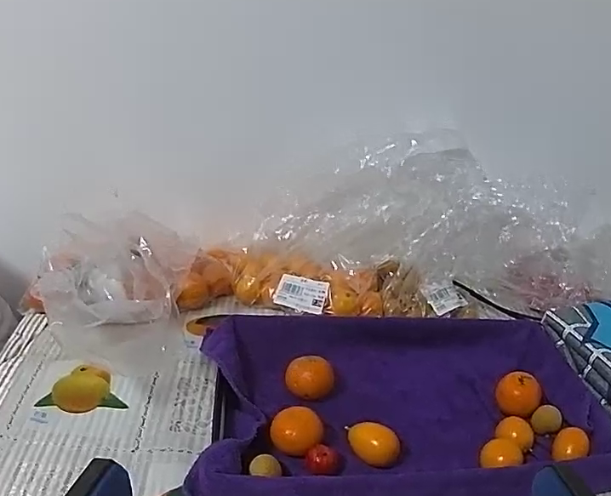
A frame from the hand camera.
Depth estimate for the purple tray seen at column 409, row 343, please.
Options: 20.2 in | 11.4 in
20.2 in
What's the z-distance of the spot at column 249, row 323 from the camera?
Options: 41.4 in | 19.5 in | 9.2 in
19.5 in
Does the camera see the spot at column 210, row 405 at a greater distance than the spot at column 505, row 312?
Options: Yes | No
No
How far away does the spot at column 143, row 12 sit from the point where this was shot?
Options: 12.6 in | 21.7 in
21.7 in
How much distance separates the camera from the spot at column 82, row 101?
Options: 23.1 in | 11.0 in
23.1 in
